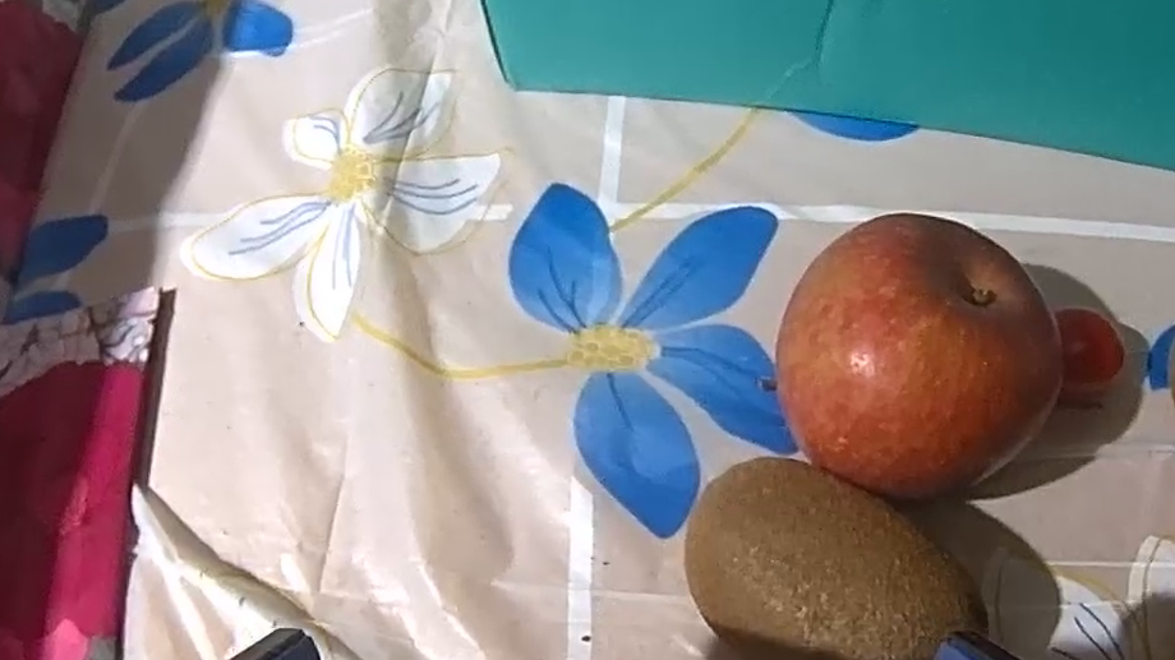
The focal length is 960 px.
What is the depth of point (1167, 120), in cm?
25.4
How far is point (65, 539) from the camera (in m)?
0.244
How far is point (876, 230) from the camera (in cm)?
20.7
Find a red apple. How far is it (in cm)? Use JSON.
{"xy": [915, 341], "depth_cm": 18.7}
